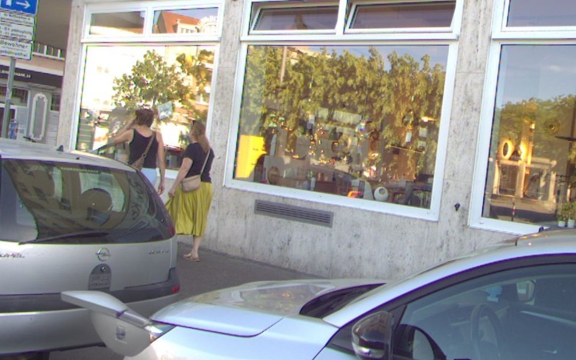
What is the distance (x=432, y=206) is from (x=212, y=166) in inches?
111

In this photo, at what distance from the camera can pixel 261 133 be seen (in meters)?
8.86

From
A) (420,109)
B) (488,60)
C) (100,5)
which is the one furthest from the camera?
(420,109)

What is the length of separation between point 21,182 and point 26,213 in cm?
31

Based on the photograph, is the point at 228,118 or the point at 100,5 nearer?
the point at 228,118

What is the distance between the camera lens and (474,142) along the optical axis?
622 centimetres

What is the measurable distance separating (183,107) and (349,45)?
9.17 metres

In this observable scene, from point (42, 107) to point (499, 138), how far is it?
2452cm

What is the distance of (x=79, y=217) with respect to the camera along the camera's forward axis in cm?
376

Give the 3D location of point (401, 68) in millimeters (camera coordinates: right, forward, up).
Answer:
(2379, 12084, 2223)

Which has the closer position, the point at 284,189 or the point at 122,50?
the point at 284,189

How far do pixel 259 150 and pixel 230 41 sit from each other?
5.06 feet

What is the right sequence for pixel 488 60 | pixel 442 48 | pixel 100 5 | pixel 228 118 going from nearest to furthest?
pixel 488 60 < pixel 442 48 < pixel 228 118 < pixel 100 5

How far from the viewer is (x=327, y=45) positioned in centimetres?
750

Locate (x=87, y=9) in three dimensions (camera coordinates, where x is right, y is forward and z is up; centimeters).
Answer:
(-333, 1056, 278)

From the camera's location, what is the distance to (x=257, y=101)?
28.6 feet

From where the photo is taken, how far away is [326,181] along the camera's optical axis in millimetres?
10574

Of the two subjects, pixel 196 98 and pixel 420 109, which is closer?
pixel 420 109

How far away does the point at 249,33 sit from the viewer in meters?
8.34

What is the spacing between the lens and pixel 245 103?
853 centimetres

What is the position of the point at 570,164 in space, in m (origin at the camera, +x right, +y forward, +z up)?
(5.38, 10.73, 0.29)

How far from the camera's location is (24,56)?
8073 millimetres

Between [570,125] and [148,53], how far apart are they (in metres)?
8.10
